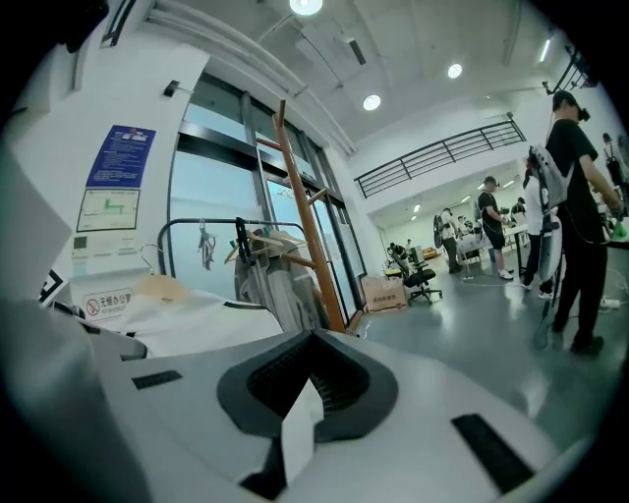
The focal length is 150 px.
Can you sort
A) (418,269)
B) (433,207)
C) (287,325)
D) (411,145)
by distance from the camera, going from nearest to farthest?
(287,325), (418,269), (411,145), (433,207)

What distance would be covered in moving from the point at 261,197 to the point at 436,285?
3887mm

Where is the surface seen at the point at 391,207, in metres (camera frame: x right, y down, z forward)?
(2.412, -1.460, 4.275)

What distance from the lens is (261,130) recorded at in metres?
2.031

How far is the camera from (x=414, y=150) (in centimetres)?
349.4

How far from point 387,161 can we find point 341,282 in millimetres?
4140

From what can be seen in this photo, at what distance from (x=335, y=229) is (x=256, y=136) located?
202.5 cm

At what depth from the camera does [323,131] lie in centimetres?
340.8

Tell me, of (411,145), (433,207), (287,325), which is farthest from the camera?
(433,207)

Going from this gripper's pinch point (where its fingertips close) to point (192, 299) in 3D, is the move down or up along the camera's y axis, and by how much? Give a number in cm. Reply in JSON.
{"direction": "down", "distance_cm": 2.5}

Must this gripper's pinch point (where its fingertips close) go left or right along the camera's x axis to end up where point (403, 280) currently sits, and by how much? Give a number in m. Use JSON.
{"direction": "right", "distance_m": 1.712}

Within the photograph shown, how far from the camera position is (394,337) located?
5.379 ft

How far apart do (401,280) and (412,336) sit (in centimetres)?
116.1

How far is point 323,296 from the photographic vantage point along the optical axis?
1.244 ft

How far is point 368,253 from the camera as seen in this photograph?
11.576 feet

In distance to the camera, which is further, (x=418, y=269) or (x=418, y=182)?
(x=418, y=182)

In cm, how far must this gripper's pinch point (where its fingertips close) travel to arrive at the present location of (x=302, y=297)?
74.2

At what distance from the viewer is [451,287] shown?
7.989 feet

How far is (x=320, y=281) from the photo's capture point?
0.377 metres

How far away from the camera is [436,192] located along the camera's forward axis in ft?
11.918

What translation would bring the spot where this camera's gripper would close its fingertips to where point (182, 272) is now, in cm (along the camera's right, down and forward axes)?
(-72.1, 4.9, 54.4)

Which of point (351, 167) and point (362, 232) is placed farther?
point (351, 167)

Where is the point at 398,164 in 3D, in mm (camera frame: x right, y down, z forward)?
(2586, -2781, 3849)

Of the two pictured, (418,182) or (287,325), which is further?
(418,182)

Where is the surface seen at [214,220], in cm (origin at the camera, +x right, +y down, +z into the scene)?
(-54.0, -18.0, 70.1)

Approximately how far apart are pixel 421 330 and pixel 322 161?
433.3 cm

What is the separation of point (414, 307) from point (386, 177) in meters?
3.856
